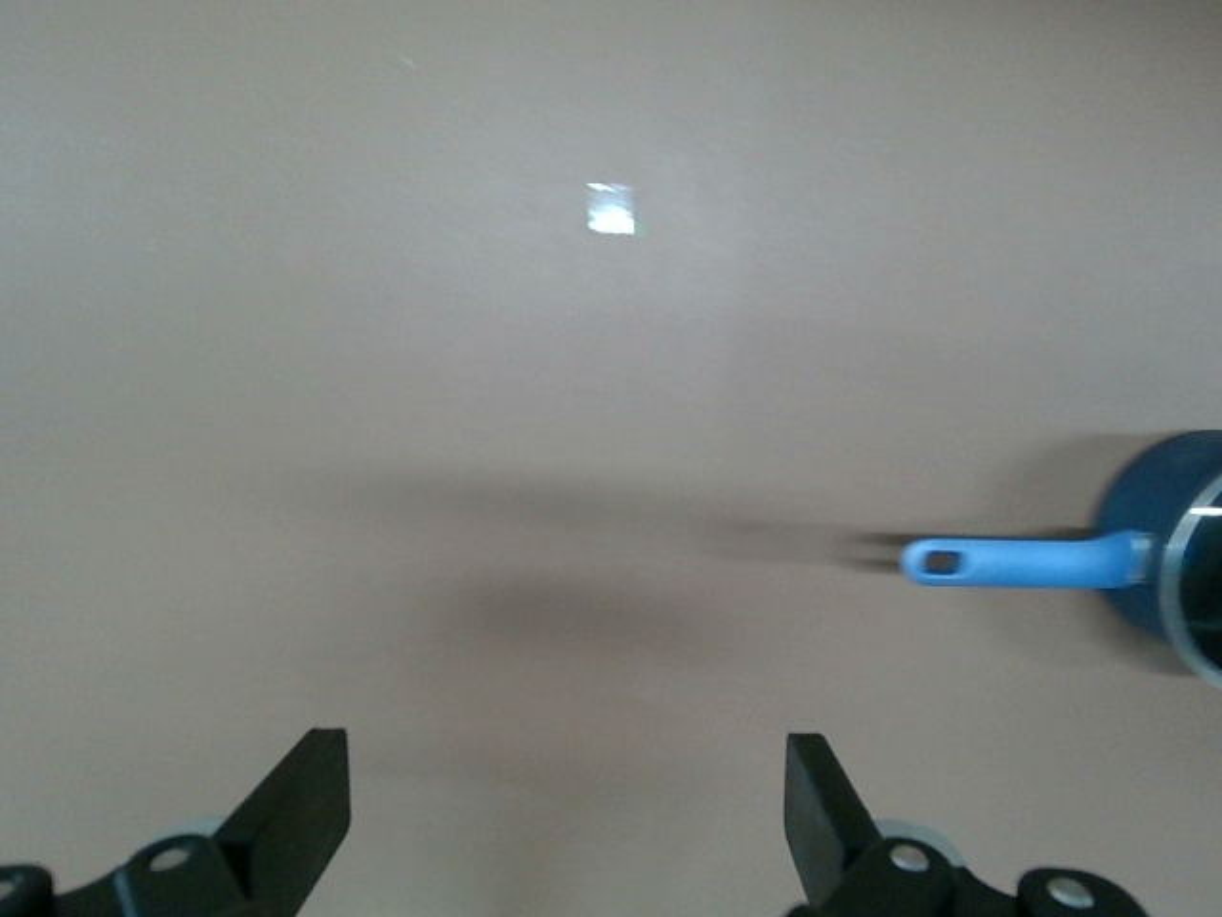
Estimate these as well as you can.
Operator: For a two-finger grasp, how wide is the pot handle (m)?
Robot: 0.029
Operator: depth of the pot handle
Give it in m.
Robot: 0.441
